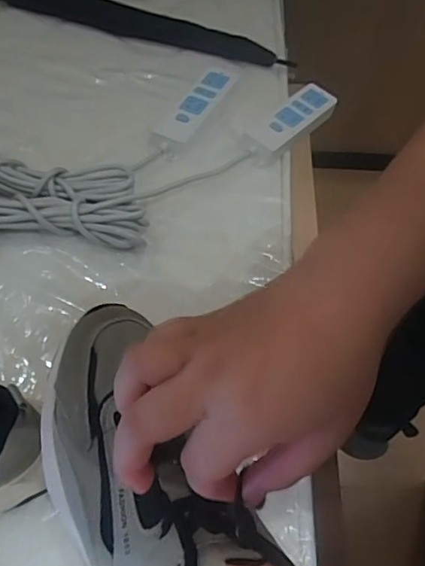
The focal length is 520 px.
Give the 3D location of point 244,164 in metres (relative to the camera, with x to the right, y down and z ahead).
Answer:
(0.042, -0.162, 0.715)

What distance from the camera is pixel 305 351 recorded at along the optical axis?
0.744ft

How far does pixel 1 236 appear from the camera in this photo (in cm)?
60.9

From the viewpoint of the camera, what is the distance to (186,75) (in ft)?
2.636

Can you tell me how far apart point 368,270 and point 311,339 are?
0.050 metres

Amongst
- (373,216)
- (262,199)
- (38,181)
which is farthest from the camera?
(262,199)

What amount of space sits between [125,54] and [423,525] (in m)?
0.953

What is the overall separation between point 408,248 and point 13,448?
1.086 feet

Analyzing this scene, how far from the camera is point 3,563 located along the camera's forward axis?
1.414ft

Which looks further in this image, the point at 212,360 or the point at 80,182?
the point at 80,182

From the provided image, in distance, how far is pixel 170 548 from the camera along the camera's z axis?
0.253 m

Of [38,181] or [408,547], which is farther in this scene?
[408,547]

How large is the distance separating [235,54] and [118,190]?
14.23 inches

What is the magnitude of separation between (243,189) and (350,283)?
45.6cm

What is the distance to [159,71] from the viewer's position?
31.57 inches

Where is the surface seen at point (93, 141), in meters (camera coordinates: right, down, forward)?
(-0.165, -0.195, 0.714)

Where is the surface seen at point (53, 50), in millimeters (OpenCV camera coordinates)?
(-250, -365, 808)

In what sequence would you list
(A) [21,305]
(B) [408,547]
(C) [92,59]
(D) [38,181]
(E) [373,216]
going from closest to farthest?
(E) [373,216] < (A) [21,305] < (D) [38,181] < (C) [92,59] < (B) [408,547]

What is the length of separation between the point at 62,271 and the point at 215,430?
41.6cm

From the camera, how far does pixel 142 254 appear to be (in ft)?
2.001

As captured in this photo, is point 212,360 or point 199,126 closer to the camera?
point 212,360

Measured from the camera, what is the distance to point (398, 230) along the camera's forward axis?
0.860 ft

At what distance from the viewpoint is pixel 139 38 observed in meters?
0.843
